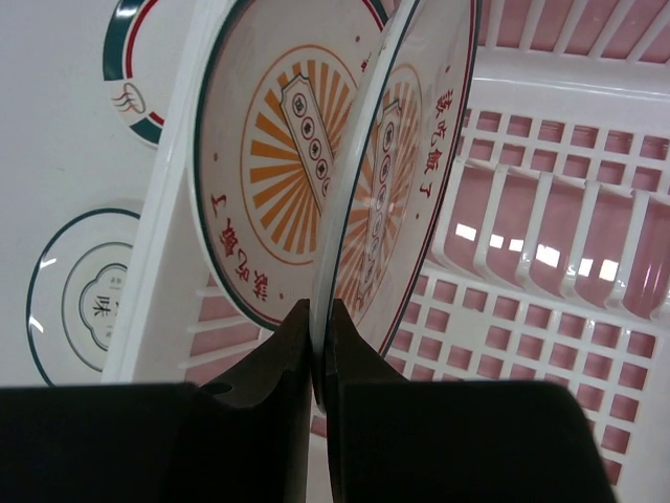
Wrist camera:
Identify the one closer to the camera: the spot at (245, 322) or the spot at (18, 380). Return JSON. -> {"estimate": "spot at (245, 322)"}
Work out how far the spot at (345, 64) is from the spot at (38, 22). Report lengths in metres. Return JSON. -> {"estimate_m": 0.392}
How far away from the viewer does the spot at (38, 22) sit? Report lengths in metres. Return JSON. -> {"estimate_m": 0.418}
